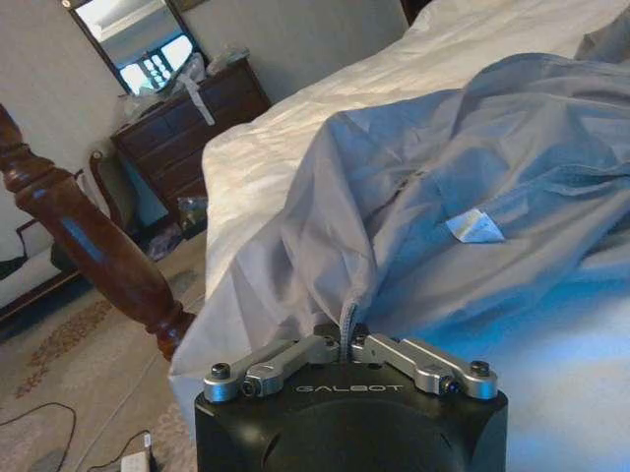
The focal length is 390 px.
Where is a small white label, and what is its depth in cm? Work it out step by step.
Position in the image: (471, 226)
Endpoints: (447, 225), (496, 225)
Span in pixels = 496 - 447 = 49 px
Actual span ≈ 3.4 cm
Depth = focal length * actual span / span in pixels = 390 * 3.4 / 49 = 27.1 cm
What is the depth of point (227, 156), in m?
1.265
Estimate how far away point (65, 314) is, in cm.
290.5
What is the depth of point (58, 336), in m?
2.574
